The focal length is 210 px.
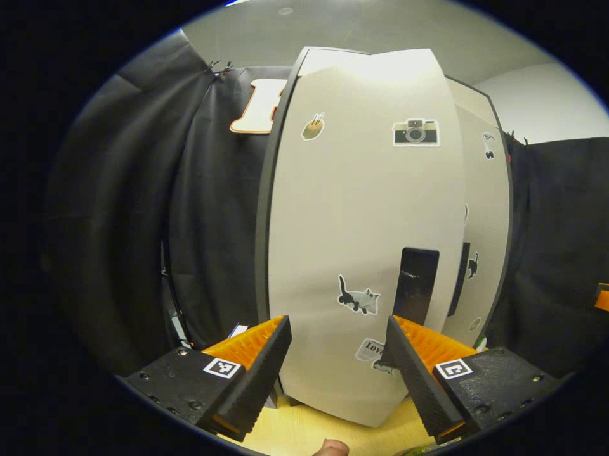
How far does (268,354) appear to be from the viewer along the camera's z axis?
0.09 metres

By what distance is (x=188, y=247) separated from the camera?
0.62 m

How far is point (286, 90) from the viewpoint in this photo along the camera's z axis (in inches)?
11.36

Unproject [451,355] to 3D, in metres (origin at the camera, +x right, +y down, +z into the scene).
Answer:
(0.072, 0.077, 0.064)

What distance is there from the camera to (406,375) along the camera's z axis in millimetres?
73

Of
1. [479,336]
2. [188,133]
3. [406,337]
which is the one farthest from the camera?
[188,133]

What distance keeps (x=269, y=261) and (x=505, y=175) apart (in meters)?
0.53

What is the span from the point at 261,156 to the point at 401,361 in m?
0.69

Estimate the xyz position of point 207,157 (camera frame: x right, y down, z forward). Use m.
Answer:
(-0.352, -0.276, 0.615)

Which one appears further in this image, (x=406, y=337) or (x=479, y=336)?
(x=479, y=336)

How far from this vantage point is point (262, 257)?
294mm

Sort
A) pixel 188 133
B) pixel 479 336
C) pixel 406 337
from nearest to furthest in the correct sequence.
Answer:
pixel 406 337
pixel 479 336
pixel 188 133

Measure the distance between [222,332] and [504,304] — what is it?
1.44 m

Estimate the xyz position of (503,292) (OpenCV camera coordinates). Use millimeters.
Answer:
(1074, 419, 653)

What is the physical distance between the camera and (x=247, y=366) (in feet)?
0.25

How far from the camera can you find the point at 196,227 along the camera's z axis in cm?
62.9

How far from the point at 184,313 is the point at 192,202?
0.46 metres

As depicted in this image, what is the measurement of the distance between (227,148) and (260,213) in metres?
0.48

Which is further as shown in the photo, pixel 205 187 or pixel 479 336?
pixel 205 187

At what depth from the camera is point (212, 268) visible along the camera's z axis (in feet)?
2.14

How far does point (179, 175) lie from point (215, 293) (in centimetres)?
48.0

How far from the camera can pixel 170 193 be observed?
56.1cm

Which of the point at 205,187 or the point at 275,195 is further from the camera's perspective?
the point at 205,187
